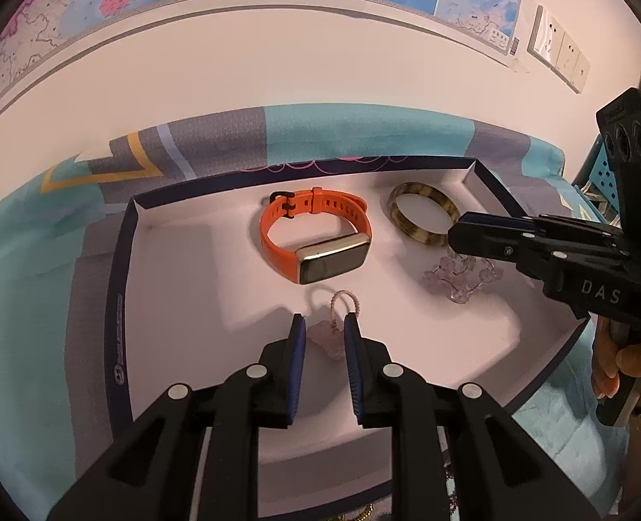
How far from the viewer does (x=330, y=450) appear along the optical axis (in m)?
0.097

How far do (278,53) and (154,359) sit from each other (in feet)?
0.767

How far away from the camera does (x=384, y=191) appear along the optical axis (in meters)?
0.198

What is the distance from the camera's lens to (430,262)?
165 millimetres

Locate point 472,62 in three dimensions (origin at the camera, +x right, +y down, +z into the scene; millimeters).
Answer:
(176, -229, 196)

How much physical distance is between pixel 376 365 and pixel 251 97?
0.721 ft

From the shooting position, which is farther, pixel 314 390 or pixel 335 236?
pixel 335 236

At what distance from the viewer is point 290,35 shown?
5.96 inches

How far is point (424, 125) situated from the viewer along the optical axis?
238 mm

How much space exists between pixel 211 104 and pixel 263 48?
0.216ft

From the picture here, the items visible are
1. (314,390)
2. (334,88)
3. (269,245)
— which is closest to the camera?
(314,390)

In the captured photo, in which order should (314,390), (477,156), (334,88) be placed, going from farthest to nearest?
1. (477,156)
2. (334,88)
3. (314,390)

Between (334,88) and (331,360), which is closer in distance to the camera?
(331,360)

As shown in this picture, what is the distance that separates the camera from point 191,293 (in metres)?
0.133

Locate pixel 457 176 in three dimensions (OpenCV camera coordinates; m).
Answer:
(0.134, -0.082, 0.221)

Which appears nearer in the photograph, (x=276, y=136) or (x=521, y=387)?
(x=521, y=387)

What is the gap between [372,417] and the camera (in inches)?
2.63

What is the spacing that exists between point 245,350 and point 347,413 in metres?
0.059

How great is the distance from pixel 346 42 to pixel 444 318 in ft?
0.762

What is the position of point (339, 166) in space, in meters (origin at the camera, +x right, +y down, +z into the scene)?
(0.014, -0.067, 0.176)

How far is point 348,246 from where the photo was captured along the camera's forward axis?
13.5 centimetres

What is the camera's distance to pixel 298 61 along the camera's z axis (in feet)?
0.567

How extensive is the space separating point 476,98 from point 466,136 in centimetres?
5.6
